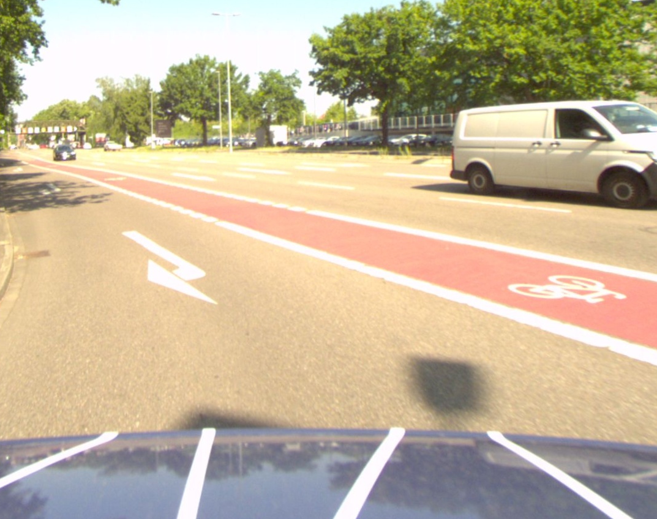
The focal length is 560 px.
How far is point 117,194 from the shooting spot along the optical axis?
659 inches

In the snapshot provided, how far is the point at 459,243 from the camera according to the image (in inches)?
347

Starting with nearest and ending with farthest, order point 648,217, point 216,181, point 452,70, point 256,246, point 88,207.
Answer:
point 256,246 → point 648,217 → point 88,207 → point 216,181 → point 452,70

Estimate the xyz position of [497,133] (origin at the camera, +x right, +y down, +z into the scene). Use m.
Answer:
(3.41, -2.70, 12.44)

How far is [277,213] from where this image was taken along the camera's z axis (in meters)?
12.1

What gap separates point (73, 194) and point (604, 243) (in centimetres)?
1489

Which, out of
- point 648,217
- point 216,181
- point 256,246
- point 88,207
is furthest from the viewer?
point 216,181

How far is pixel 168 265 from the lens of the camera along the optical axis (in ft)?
25.0

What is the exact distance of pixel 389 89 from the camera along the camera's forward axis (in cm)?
4207

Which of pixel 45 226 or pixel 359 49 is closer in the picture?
pixel 45 226

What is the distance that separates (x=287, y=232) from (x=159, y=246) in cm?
230

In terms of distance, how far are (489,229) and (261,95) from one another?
174 feet

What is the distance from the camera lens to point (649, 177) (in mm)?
10268

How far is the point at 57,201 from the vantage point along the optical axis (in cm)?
1568

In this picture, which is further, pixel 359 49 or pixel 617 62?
pixel 359 49

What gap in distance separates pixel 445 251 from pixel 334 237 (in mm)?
1993

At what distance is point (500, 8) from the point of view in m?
32.3

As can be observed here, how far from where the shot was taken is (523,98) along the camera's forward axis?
36.3 meters

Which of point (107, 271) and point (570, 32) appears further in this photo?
point (570, 32)

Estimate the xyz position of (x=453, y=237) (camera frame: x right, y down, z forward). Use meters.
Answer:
(1.78, -0.40, 9.18)

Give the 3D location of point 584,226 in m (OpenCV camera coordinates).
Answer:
(3.89, -0.62, 9.96)

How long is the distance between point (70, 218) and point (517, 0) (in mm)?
27450

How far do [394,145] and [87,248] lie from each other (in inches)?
1648
